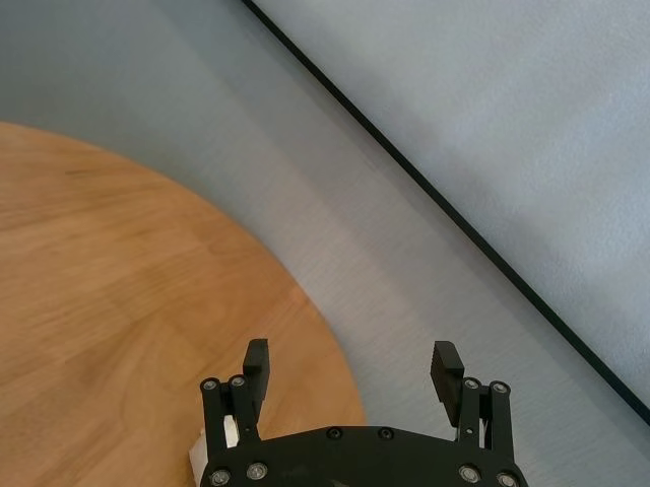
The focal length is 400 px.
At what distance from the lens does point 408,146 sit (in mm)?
509

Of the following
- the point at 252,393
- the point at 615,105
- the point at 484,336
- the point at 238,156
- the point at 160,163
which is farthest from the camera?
the point at 160,163

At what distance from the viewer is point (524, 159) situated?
0.45 metres

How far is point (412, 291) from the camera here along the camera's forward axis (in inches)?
21.18

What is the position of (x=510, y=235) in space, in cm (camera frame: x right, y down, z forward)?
(21.3, -1.1, 45.8)

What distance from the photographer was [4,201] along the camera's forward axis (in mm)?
371

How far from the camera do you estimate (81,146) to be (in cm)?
50.2

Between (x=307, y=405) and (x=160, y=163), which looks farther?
(x=160, y=163)

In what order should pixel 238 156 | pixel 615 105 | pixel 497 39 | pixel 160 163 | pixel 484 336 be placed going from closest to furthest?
pixel 615 105, pixel 497 39, pixel 484 336, pixel 238 156, pixel 160 163

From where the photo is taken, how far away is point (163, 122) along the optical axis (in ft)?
2.40

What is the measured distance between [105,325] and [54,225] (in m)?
0.12

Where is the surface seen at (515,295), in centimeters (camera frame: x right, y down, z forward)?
(22.8, 6.0, 47.7)

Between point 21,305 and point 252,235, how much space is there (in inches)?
14.52

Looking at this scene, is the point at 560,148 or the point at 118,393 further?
the point at 560,148

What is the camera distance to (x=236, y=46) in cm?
64.0

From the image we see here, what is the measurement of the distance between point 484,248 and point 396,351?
193 millimetres

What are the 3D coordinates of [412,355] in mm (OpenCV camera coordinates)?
(119, 149, 543)

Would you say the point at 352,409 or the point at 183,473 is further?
the point at 352,409

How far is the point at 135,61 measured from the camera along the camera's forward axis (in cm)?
75.1

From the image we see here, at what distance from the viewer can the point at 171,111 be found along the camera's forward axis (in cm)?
72.1

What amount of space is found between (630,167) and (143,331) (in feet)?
1.66

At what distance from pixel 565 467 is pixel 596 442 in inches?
1.88

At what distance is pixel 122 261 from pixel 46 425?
18.3 cm
